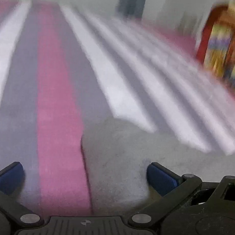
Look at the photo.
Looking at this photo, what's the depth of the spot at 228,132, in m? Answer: around 0.319 m
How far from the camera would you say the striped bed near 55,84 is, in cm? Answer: around 23.4 cm
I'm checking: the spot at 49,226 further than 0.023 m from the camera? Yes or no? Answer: yes
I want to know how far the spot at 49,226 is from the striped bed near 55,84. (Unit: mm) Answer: around 206 mm
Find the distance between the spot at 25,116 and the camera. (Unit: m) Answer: around 0.174 m
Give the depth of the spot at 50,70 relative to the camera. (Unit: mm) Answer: around 257 mm
